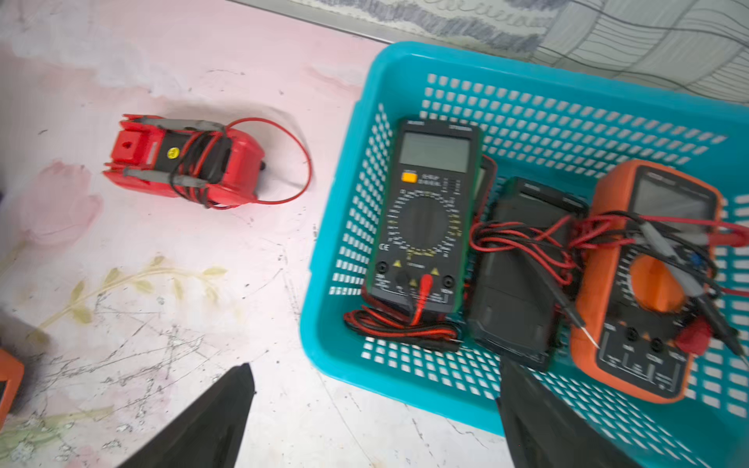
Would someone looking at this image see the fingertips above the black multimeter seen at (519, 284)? no
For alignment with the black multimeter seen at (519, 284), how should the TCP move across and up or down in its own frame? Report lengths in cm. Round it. right: 12, down: 5
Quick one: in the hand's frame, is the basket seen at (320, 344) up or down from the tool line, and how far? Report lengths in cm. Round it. down: 7
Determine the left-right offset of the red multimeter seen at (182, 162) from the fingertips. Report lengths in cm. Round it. left: 19
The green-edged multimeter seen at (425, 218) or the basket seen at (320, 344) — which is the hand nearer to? basket
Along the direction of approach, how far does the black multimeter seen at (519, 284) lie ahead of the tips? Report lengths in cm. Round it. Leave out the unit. 12
